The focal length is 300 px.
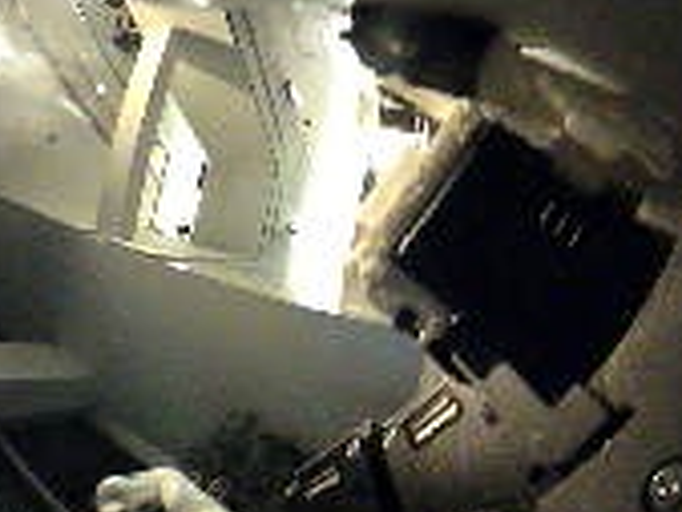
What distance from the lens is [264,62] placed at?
9.472 feet

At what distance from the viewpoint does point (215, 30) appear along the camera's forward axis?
2.358 meters

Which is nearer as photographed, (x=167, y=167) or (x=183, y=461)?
(x=183, y=461)

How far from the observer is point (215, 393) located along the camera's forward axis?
2151 millimetres

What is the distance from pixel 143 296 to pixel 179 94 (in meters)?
2.365

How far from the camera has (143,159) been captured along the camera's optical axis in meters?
2.295

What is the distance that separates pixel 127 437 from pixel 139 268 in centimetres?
168.0

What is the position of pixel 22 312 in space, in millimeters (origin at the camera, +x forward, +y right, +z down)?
(2345, -3607, 851)

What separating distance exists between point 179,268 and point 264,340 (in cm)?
87.2

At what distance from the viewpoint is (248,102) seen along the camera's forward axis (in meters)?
2.907

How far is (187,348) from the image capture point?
85.48 inches

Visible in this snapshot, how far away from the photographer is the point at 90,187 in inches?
116.87

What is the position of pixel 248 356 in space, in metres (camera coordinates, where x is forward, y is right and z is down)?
(2.130, -0.651, 0.753)

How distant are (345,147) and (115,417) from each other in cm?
413.9

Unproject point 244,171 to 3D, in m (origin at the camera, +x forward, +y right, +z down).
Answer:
(3.234, -1.087, -0.951)

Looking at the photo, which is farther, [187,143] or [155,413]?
[187,143]

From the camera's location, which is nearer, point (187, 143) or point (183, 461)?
point (183, 461)

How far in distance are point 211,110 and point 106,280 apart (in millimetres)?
2160

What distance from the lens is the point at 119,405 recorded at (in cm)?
223.8

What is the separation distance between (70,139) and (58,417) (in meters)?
3.337

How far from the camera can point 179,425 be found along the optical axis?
85.88 inches
